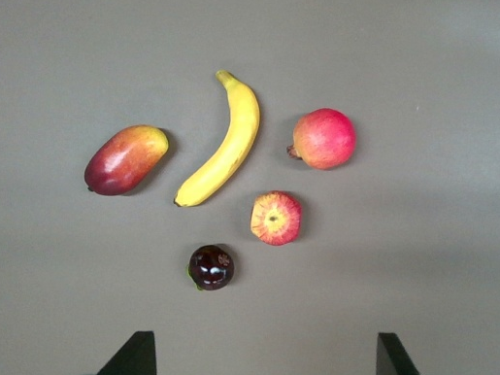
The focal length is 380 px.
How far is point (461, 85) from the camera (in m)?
0.501
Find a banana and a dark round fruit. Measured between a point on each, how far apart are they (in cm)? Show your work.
Banana: at (212, 176), depth ≈ 48.9 cm
Dark round fruit: at (212, 264), depth ≈ 49.0 cm
Gap in the image plane ≈ 11.5 cm
Depth gap = 49.0 − 48.9 = 0.1 cm
Distance = √(gap in the image plane² + depth gap²) = √(11.5² + 0.1²) = 11.5 cm
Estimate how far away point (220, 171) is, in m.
0.487
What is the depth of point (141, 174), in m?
0.497
